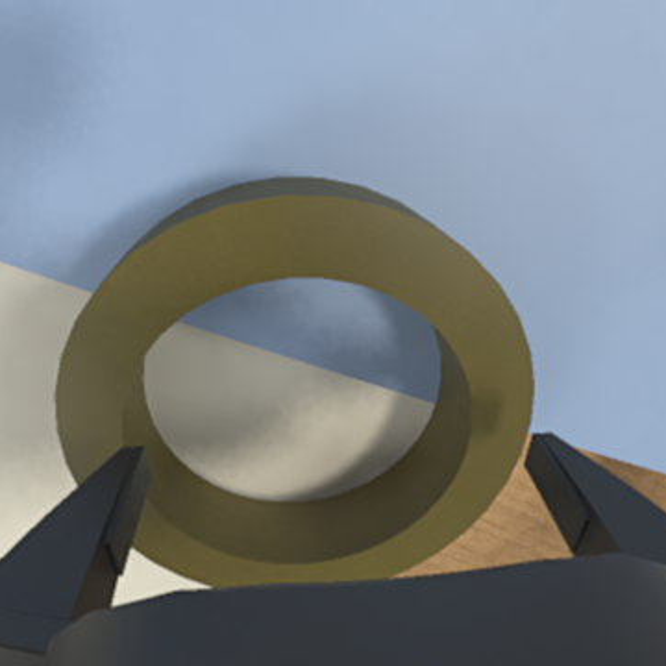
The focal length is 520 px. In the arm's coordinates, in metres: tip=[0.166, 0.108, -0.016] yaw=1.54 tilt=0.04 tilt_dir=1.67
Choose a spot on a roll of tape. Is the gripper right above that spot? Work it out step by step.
Roll of tape: at (302, 246)
Where the gripper would land: (324, 369)
Offset right in the picture ≈ -0.007 m
Offset up in the picture ≈ 0.039 m
Picture right, in the arm's axes = (cos(yaw), sin(yaw)) = (cos(1.54), sin(1.54)) = (0.031, 1.000)
Picture up, in the arm's axes = (-sin(yaw), cos(yaw)) = (-1.000, 0.031)
Move = offset right · picture right + offset up · picture up = -0.007 · (0.031, 1.000) + 0.039 · (-1.000, 0.031) = (-0.039, -0.006) m
New position = tip + move = (0.166, 0.108) + (-0.039, -0.006) = (0.127, 0.102) m
Length of the move = √((-0.039)² + (-0.006)²) = 0.039 m
Lined up (within 0.02 m)? 0.039 ≥ 0.02, so no
